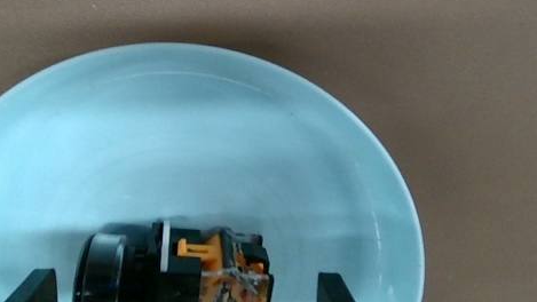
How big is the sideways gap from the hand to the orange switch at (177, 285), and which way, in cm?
Maybe 0.4 centimeters left.
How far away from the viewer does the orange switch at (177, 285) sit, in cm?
15.1 centimeters from the camera.
